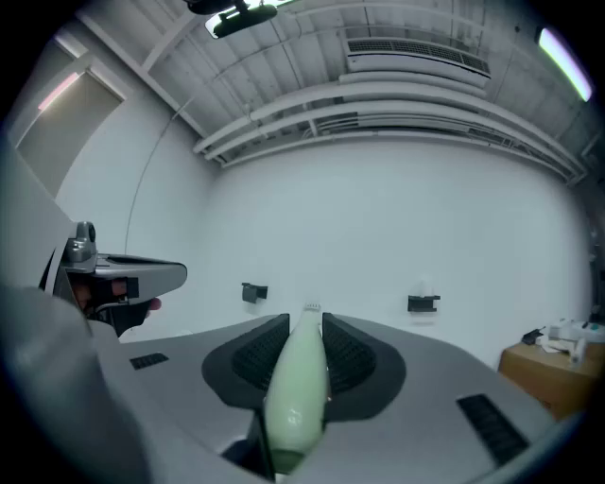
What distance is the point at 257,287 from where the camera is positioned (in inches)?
37.12

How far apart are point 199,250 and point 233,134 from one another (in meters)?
1.399

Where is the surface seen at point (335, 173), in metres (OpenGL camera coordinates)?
(0.252, 0.591, -1.137)

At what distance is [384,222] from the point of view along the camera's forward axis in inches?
35.23

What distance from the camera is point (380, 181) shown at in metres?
0.986

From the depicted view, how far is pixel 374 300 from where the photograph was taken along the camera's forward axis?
78.1cm

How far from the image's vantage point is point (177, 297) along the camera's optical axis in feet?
4.271

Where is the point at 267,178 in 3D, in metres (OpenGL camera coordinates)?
(-0.388, 0.667, -1.376)

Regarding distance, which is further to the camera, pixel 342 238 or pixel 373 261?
pixel 342 238

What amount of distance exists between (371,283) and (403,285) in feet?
0.640

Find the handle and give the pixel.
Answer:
[298, 388]

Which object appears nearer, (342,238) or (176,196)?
(342,238)

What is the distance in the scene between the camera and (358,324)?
0.081 m

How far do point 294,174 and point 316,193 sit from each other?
34.1 centimetres

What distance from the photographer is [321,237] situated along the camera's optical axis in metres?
1.006

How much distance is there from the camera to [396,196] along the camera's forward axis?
91.6 centimetres

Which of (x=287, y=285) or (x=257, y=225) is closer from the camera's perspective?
(x=287, y=285)

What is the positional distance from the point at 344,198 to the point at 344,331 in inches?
42.47
